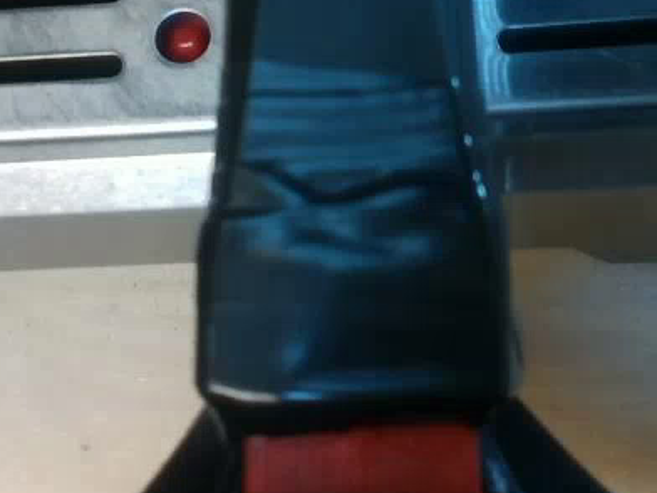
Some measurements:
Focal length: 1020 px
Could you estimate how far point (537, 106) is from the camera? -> About 18.9 cm from the camera.
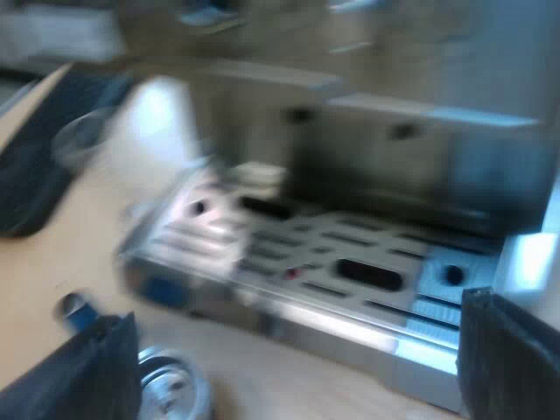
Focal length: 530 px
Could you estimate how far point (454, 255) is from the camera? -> About 38.3 cm from the camera.
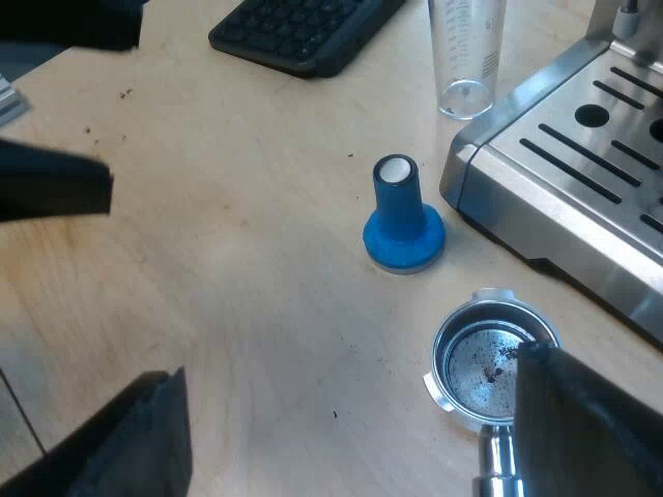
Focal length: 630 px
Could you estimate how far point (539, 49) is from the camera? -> About 48.5 cm from the camera.
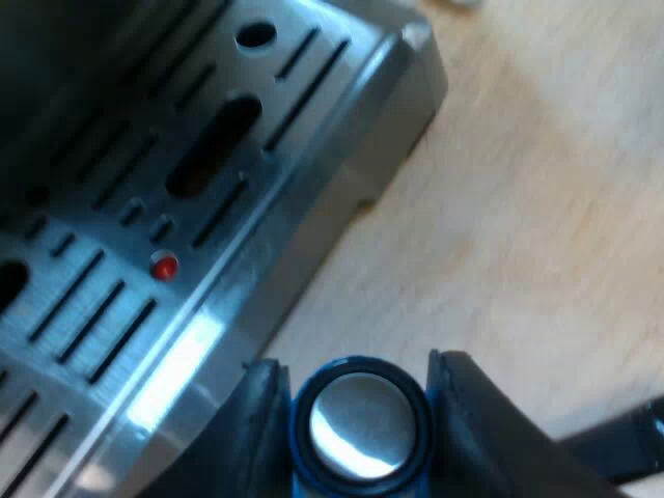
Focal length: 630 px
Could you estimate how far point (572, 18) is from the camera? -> About 34.5 cm from the camera.
